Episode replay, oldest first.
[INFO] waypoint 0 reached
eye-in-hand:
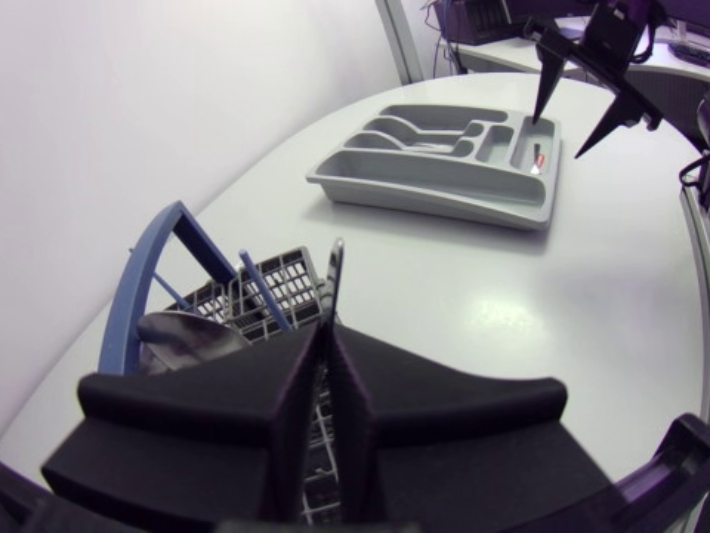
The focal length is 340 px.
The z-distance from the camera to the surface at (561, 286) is 30.2 centimeters.
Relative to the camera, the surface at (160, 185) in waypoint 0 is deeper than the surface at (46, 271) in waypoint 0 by 17.6 centimeters.
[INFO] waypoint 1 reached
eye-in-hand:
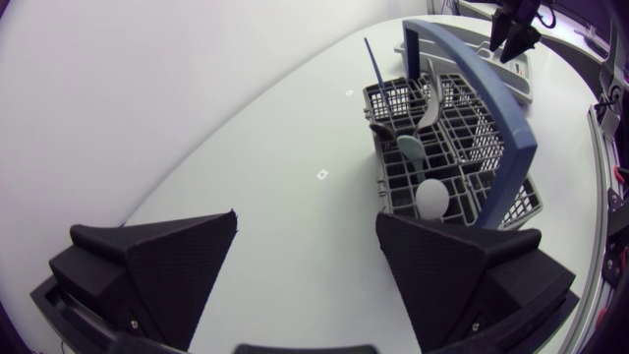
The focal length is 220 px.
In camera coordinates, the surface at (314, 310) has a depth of 23.1 centimeters.
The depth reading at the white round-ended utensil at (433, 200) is 14.0 centimeters.
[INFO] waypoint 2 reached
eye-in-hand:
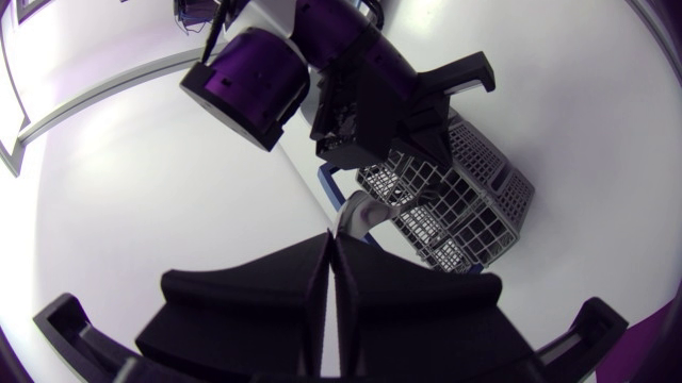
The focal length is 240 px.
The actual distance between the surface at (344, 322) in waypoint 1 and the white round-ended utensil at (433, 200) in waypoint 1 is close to 18.3 centimeters.
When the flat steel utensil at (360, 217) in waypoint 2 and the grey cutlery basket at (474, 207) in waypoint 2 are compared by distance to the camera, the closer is the flat steel utensil.
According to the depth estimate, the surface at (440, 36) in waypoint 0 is 127.8 centimeters from the camera.
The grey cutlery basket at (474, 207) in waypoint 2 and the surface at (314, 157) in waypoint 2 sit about 53.8 centimeters from each other.
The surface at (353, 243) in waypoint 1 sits 27.5 centimeters from the camera.
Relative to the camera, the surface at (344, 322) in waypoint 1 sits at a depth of 21.0 centimeters.
